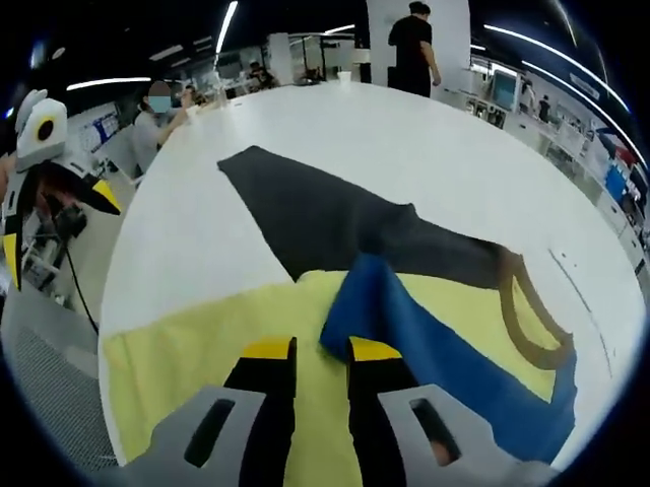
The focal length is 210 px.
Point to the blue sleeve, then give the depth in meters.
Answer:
(427, 350), 0.125 meters

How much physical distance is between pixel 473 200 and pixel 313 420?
30.5cm

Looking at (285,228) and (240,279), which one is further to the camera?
(285,228)

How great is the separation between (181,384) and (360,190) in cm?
27.3

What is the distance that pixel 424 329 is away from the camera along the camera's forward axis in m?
0.136

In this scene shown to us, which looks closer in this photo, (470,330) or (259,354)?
(259,354)

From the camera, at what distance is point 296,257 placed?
19.5 cm

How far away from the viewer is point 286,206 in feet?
0.804

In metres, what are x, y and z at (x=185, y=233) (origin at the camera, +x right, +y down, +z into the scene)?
(-0.170, -0.013, 0.232)

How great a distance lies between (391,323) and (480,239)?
138mm

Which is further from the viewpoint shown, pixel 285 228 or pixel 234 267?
pixel 285 228

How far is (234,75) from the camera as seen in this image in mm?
3687

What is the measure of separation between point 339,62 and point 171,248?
5765mm

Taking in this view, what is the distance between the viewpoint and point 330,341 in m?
0.137

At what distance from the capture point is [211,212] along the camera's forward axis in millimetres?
254

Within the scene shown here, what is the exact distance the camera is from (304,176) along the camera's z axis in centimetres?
28.7

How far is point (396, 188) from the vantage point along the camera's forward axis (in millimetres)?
256

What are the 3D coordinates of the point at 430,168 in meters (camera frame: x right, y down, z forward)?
(0.170, -0.118, 0.290)
